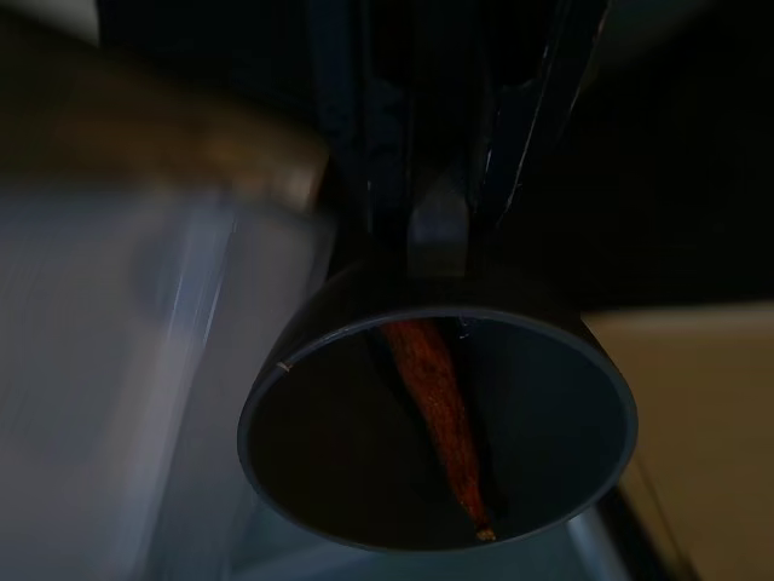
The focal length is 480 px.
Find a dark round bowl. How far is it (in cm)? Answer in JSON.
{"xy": [336, 453], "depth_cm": 15.0}
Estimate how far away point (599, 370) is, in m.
0.105
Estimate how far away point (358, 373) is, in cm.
16.2
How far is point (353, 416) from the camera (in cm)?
15.8
